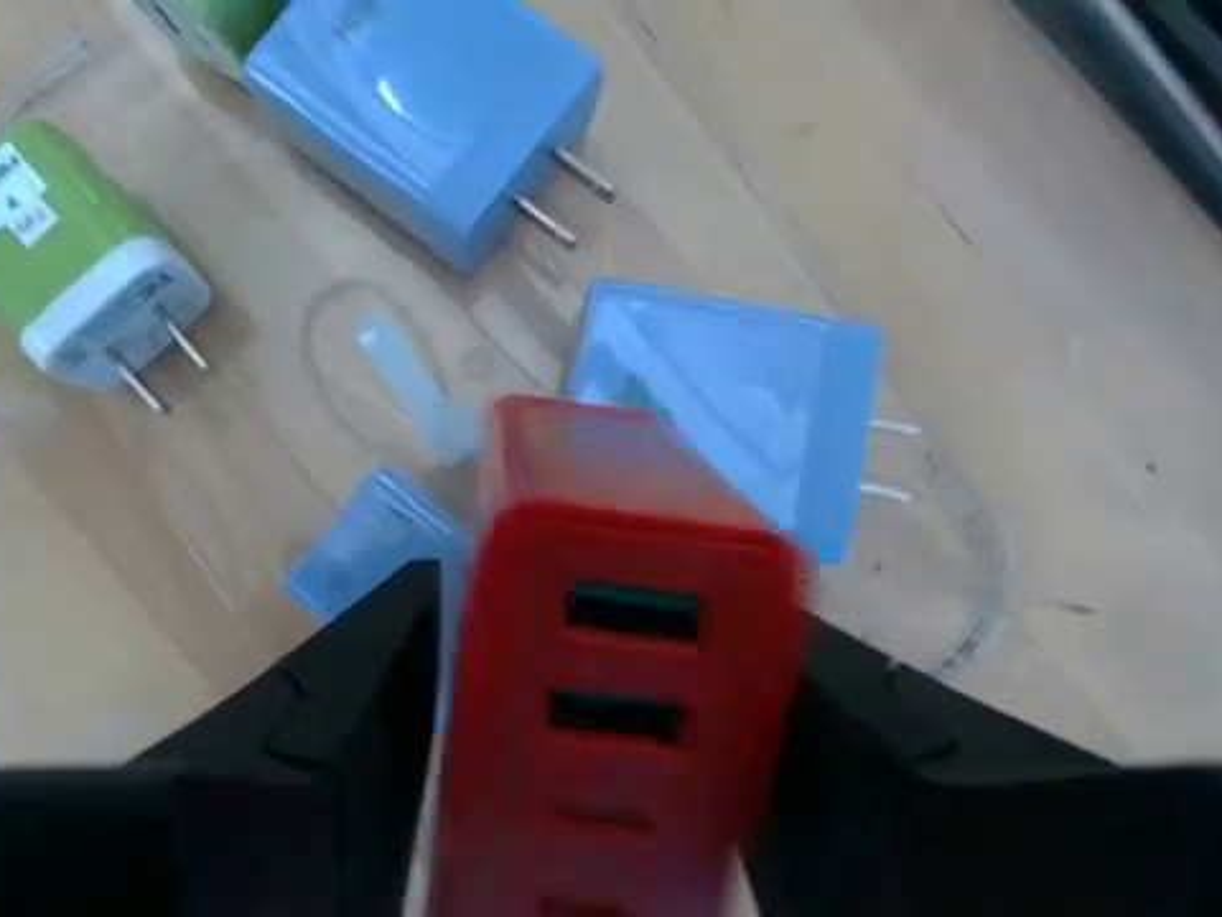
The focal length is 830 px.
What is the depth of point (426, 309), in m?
0.185
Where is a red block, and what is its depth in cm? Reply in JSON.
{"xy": [637, 622], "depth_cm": 7.1}
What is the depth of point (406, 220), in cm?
17.2
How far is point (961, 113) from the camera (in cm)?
18.6
